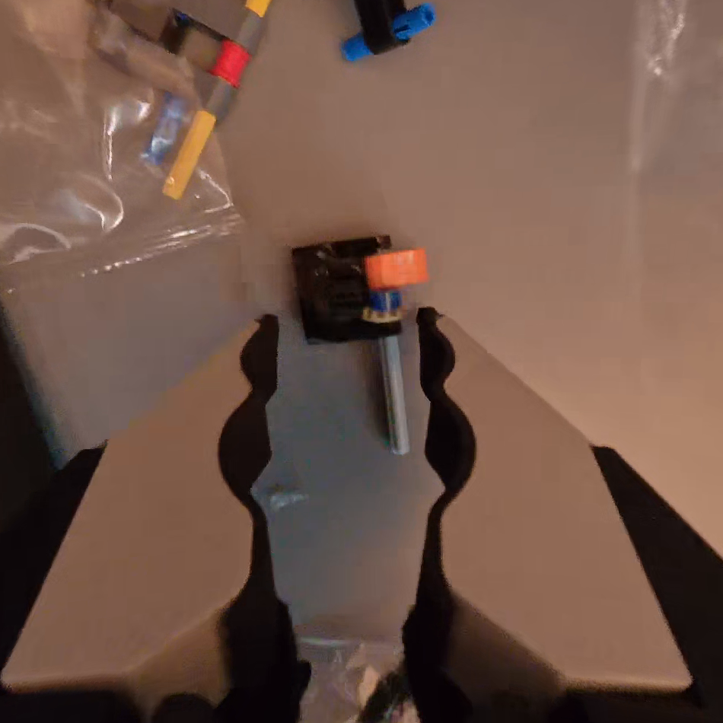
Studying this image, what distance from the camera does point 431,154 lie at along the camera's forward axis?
6.08 inches

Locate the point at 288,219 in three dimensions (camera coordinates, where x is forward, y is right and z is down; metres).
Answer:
(0.155, -0.019, -0.035)

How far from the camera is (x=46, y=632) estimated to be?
0.212ft

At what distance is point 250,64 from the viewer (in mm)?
151

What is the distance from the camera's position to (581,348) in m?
0.161

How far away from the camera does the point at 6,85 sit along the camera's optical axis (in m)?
0.148

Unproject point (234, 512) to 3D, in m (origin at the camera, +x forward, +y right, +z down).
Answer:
(0.080, -0.017, 0.020)

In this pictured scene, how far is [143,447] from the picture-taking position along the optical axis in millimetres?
92

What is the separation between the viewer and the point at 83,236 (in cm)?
15.4

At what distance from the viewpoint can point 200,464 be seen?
0.289 ft

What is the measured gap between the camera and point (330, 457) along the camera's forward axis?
0.534 feet
